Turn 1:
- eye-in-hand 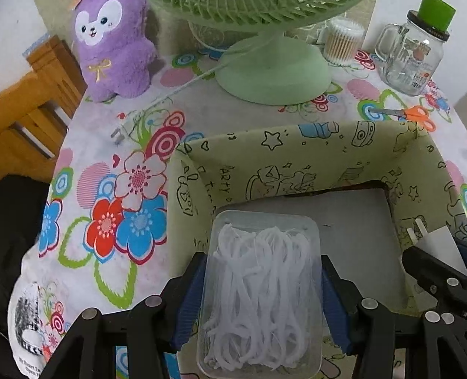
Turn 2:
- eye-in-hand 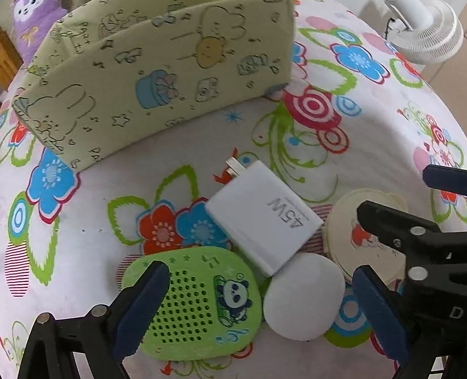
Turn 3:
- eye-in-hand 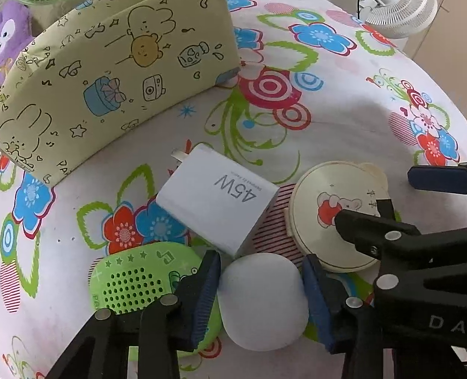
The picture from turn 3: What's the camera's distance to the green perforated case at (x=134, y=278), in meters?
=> 0.12
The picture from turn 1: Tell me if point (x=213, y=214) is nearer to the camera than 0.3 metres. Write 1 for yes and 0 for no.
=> 1
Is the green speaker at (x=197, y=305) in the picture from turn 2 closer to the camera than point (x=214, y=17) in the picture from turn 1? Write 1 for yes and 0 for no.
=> 1
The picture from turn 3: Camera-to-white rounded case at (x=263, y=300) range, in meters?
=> 0.10
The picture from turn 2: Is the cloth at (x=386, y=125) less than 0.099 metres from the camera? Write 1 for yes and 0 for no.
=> 0
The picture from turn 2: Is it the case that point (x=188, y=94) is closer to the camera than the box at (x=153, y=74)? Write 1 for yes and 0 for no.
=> 0
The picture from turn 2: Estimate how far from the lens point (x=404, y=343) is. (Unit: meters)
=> 0.05
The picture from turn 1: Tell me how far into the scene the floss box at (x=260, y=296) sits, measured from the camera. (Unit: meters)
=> 0.10
